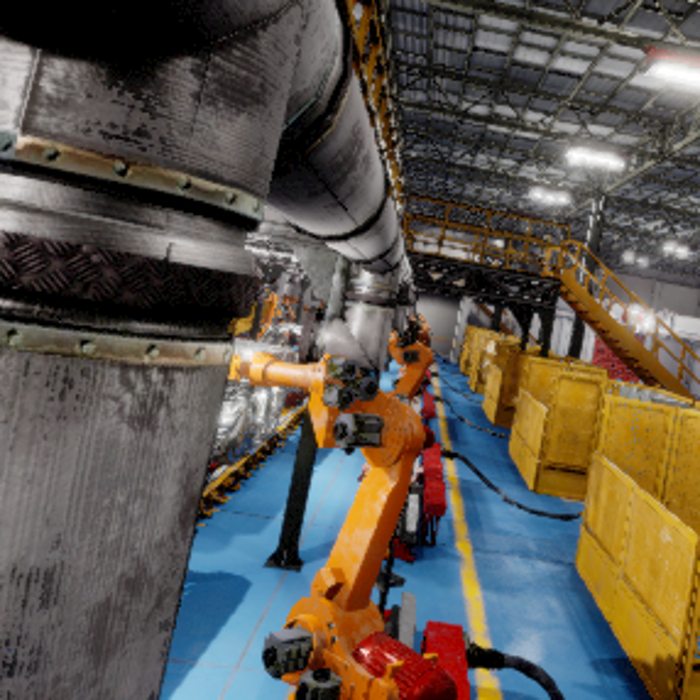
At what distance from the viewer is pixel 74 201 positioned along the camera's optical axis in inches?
42.0

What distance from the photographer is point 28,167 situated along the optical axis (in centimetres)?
104

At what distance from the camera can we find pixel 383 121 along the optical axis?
31.0 feet

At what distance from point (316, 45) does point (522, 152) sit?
27255mm

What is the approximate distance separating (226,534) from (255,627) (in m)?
2.47

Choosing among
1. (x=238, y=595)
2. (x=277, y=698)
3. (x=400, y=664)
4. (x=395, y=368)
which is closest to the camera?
(x=400, y=664)

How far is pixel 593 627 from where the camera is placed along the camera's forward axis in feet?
27.3

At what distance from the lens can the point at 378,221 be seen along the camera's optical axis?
396 cm

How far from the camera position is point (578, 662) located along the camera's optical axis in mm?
7444

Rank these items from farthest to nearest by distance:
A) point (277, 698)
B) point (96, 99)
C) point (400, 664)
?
1. point (277, 698)
2. point (400, 664)
3. point (96, 99)

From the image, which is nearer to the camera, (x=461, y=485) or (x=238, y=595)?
(x=238, y=595)

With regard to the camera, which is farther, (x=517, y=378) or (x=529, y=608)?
(x=517, y=378)

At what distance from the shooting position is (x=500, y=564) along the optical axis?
1002 centimetres

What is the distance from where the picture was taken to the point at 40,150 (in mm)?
1039

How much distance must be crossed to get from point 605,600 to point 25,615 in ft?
28.5

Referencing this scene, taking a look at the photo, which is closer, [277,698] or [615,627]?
[277,698]

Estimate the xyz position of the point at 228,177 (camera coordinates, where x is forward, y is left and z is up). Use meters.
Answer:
(1.15, 0.16, 0.25)

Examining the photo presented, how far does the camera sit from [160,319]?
3.74 ft

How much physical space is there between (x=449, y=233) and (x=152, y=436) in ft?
189

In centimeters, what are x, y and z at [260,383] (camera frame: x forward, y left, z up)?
(525, 51, -18)

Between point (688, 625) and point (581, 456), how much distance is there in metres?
8.02

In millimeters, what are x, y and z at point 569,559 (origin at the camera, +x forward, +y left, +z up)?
(10585, -2994, -2779)

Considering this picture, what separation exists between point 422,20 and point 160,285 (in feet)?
56.6
